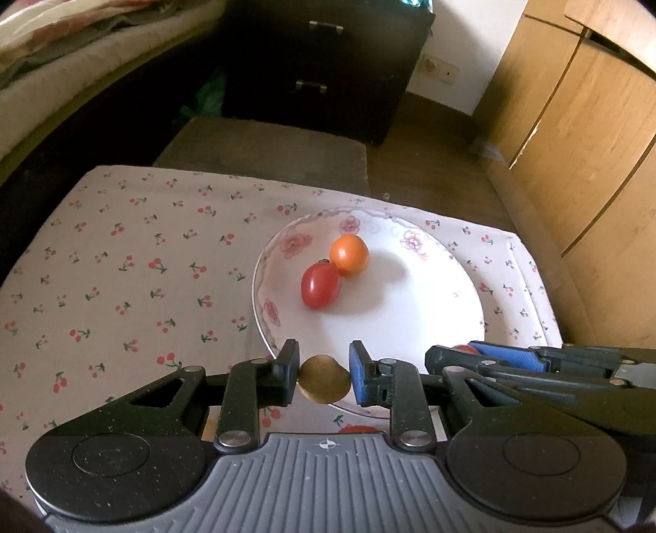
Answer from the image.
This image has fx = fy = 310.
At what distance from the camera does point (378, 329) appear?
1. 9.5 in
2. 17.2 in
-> 1. 9.5 in
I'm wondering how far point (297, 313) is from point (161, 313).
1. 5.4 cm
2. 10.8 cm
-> 2. 10.8 cm
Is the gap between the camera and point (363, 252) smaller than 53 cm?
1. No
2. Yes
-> 2. Yes
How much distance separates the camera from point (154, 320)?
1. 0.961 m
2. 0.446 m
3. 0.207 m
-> 3. 0.207 m
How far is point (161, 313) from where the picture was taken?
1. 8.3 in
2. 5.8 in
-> 1. 8.3 in
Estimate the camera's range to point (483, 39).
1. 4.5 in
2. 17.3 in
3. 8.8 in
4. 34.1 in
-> 4. 34.1 in
